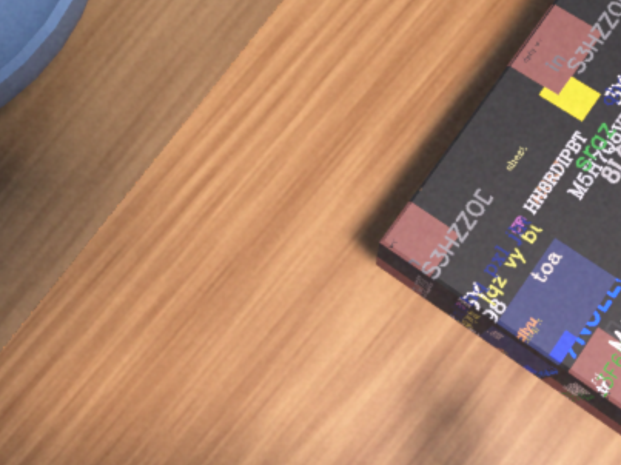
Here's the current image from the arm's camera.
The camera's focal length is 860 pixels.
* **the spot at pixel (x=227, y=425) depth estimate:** 23cm.
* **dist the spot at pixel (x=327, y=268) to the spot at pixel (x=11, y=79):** 10cm.
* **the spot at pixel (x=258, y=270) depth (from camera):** 24cm.
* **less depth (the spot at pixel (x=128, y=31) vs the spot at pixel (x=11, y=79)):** The spot at pixel (x=11, y=79).
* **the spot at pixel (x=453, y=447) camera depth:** 23cm.
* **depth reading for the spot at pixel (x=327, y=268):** 24cm.
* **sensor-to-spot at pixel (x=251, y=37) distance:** 25cm.
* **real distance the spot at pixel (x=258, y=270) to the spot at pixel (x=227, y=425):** 4cm.
